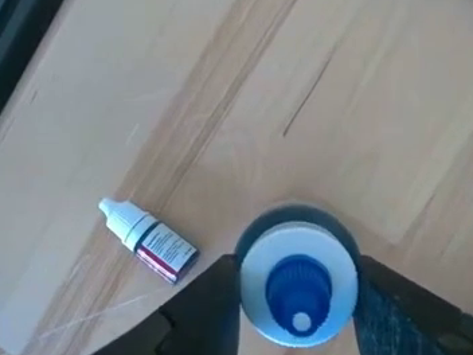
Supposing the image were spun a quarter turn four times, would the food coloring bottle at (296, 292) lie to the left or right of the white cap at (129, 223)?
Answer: Right.
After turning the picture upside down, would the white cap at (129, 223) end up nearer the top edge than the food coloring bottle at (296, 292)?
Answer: No.
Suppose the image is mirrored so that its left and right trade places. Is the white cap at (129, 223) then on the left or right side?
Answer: Right.
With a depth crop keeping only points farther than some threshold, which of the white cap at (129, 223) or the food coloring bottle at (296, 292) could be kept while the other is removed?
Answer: The white cap.
